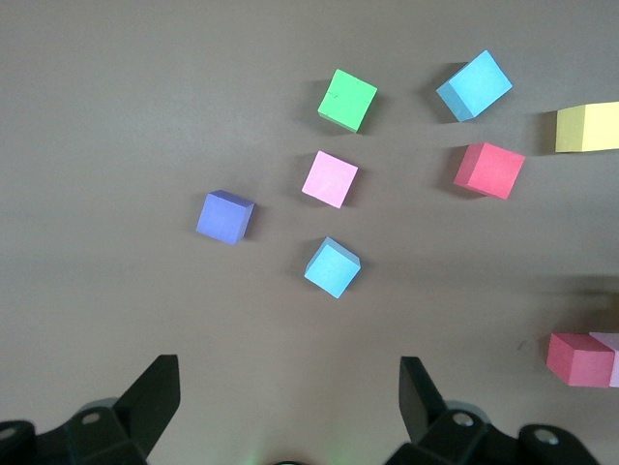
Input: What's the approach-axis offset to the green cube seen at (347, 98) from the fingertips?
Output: 354 mm
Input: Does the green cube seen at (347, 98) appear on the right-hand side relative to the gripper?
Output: yes
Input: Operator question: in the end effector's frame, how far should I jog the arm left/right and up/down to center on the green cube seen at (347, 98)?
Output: right by 56 mm, up by 216 mm
